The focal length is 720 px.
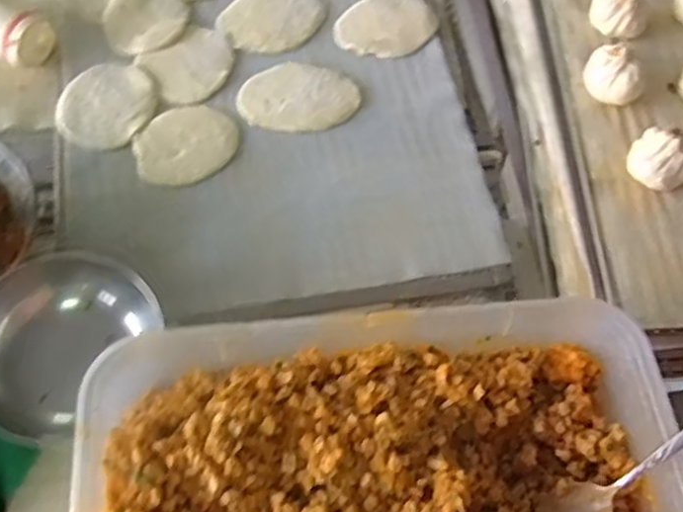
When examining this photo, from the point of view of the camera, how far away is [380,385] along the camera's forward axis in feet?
1.615

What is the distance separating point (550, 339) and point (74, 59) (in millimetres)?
558

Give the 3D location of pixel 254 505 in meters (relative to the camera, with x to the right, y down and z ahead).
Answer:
(-0.056, 0.161, 0.459)

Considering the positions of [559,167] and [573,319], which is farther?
[559,167]

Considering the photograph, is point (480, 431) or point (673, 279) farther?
point (673, 279)

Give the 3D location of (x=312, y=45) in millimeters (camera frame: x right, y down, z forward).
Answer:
(-30, -226, 791)

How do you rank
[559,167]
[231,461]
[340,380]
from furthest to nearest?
[559,167] > [340,380] > [231,461]

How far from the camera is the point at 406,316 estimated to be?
0.508 meters

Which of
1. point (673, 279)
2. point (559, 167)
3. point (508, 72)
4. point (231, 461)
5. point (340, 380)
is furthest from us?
point (508, 72)

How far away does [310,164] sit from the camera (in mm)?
707

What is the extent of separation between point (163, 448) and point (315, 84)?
1.396 ft

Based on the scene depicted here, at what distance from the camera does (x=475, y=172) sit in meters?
0.705

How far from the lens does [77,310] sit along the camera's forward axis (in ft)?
1.894

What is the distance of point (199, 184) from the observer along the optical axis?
27.20 inches

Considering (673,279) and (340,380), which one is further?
(673,279)

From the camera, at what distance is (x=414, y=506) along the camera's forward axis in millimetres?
465

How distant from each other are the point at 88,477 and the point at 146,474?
0.038 m

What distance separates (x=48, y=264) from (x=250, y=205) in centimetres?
19.6

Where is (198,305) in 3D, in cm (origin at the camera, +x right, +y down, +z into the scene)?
(-12.5, 4.4, 63.6)

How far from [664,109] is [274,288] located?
1.384 ft

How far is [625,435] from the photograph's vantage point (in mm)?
499

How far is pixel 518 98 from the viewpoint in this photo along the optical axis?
30.91 inches

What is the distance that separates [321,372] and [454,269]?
0.201 m
